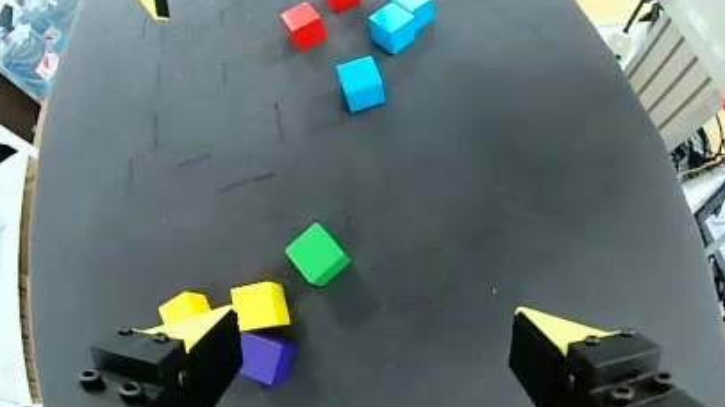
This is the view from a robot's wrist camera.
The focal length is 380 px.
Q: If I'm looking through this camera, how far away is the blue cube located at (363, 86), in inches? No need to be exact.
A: 11 inches or so.
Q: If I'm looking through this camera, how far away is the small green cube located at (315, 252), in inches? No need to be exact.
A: 10 inches or so.
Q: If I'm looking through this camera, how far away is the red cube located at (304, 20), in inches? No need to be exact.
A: 13 inches or so.
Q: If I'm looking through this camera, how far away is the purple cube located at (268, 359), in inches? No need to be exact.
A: 9 inches or so.
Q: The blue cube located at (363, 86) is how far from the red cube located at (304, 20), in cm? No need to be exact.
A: The distance is about 10 centimeters.
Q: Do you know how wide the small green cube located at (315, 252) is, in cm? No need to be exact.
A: Approximately 3 centimeters.
